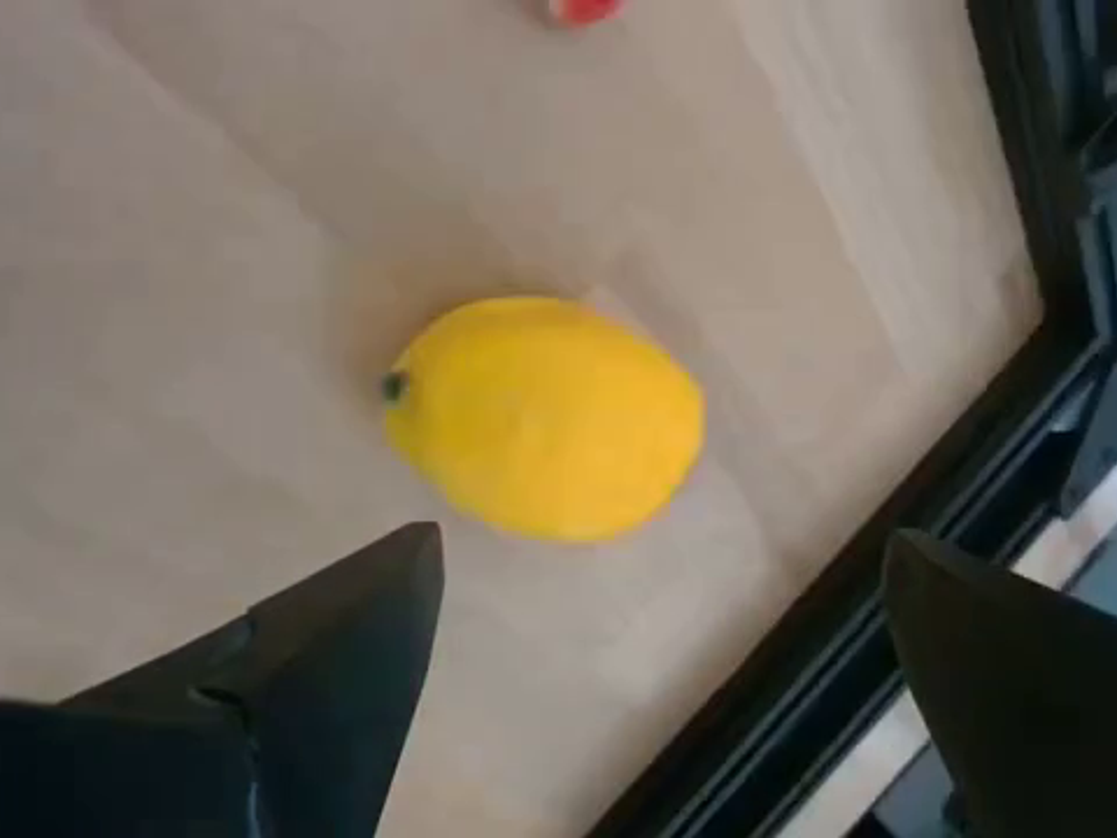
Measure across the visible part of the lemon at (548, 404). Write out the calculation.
True span ≈ 4.7 cm
Endpoints: (488, 525), (595, 313)
Apparent span = sqrt((595 - 488)^2 + (525 - 313)^2) = 237 px
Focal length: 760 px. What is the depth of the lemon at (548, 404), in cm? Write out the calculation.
Distance from the camera = focal length * true span / apparent span = 760 * 4.7 / 237 = 15.1 cm
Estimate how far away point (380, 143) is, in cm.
14.0
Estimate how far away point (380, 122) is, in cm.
13.9
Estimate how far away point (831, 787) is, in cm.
35.3
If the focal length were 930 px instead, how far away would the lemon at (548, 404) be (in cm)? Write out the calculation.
Distance from the camera = focal length * true span / apparent span = 930 * 4.7 / 237 = 18.4 cm
